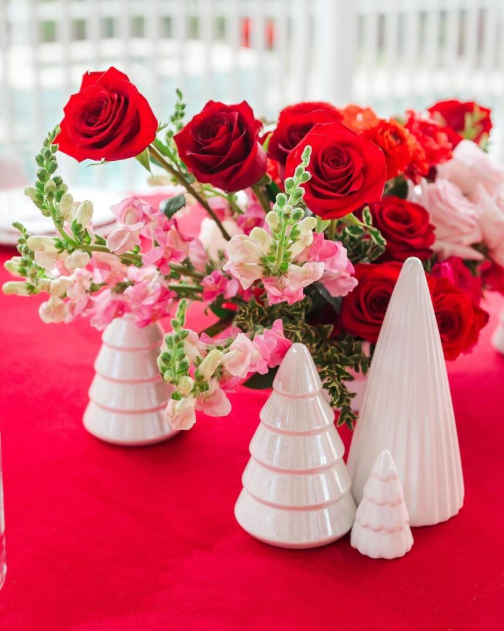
- Say the depth of the bright red rose located at (340,170). I need it in millimeters. A rough figure will do. Tell me briefly.
- About 821 millimeters.
- How much distance separates the camera from the point at (209,354)? I need it in millimeters. A rough figure will do. Tell me briefly.
- About 768 millimeters.
- Tell me the distance between the camera and the point at (423,350). I need it in millimeters. A rough figure will do. Tell me briefly.
- Looks like 821 millimeters.
- 2000 millimeters: is the point at (267,239) farther than that from the camera? Yes or no?
- No
- Depth estimate for the point at (368,522), please. I need it in millimeters. A rough figure will do. Tell me briefly.
- 803 millimeters or so.
